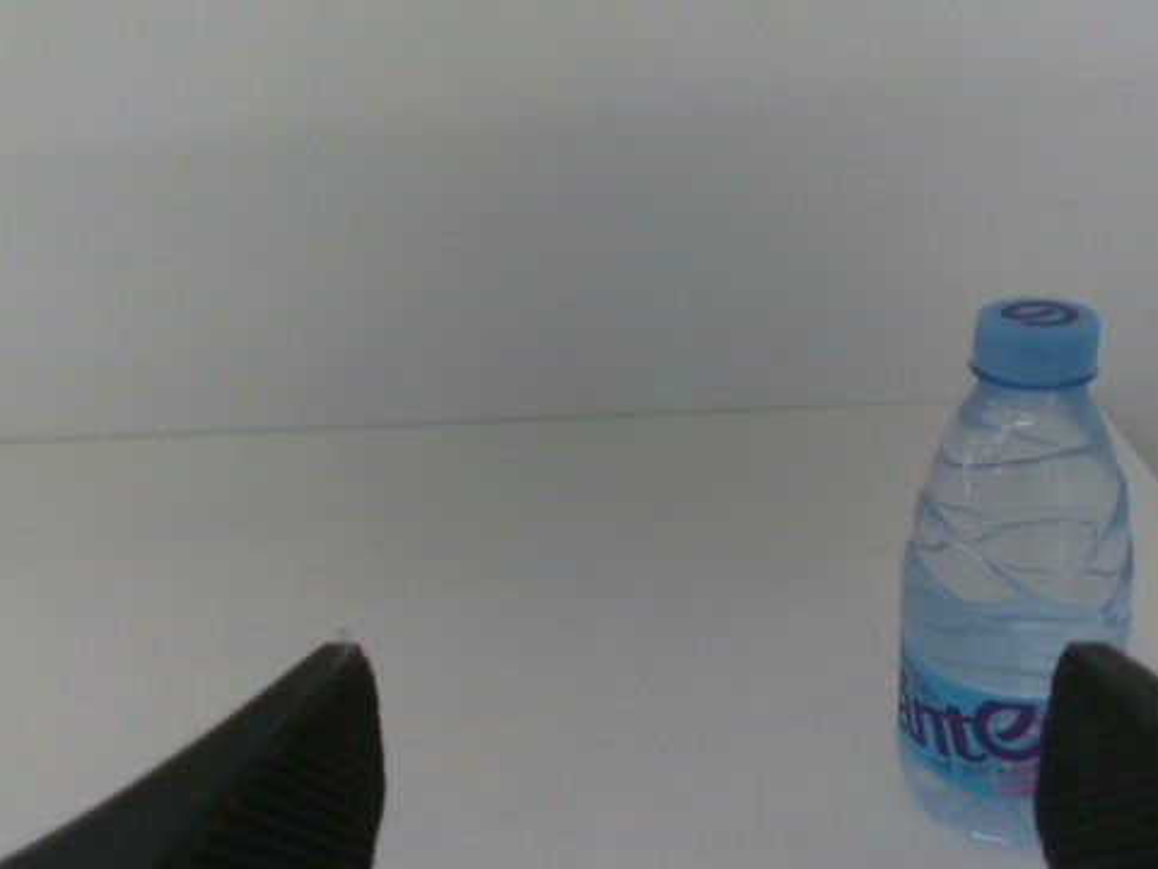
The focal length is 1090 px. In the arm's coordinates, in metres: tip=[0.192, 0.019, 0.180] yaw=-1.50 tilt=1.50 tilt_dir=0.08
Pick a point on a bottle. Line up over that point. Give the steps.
Bottle: at (1016, 570)
Spot straight below the gripper: below the image
Gap right in the image ~ 0.086 m
Gap up in the image ~ 0.155 m
Image right, in the arm's axes = (cos(yaw), sin(yaw)) = (cos(-1.50), sin(-1.50)) = (0.071, -0.997)
Image up, in the arm's axes = (-sin(yaw), cos(yaw)) = (0.997, 0.071)
Move = gap right * image right + gap up * image up = 0.086 * (0.071, -0.997) + 0.155 * (0.997, 0.071) = (0.161, -0.075) m
Target = tip + move = (0.192, 0.019) + (0.161, -0.075) = (0.353, -0.056) m
Distance to move = sqrt(0.161**2 + (-0.075)**2) = 0.178 m
Lined up before moving (within 0.02 m)? 0.178 >= 0.02, so no
